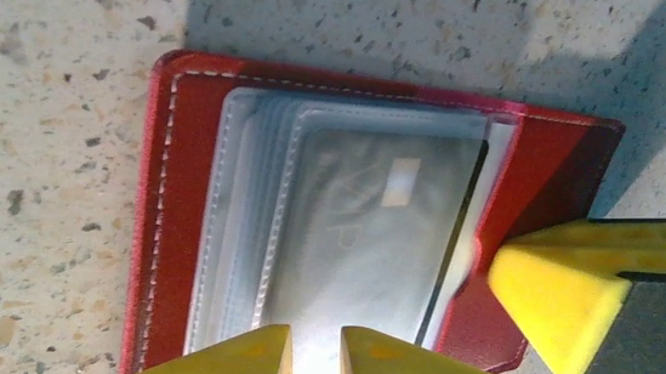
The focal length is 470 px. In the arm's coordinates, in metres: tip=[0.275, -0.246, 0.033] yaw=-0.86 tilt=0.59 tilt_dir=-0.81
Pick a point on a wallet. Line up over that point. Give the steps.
Wallet: pixel (316, 200)
Where the gripper would land: (293, 324)
Offset right in the image ≈ 0.006 m
Offset up in the image ≈ 0.028 m
Image right, in the arm's axes = (cos(yaw), sin(yaw)) = (cos(-0.86), sin(-0.86)) = (0.652, -0.758)
Image up, in the arm's axes = (-sin(yaw), cos(yaw)) = (0.758, 0.652)
Move = offset right × image right + offset up × image up = 0.006 × (0.652, -0.758) + 0.028 × (0.758, 0.652) = (0.025, 0.014) m
Goal = tip + move = (0.275, -0.246) + (0.025, 0.014) = (0.300, -0.232) m
Distance to move = √(0.025² + 0.014²) = 0.029 m
Already lined up (within 0.02 m)? 0.029 ≥ 0.02, so no
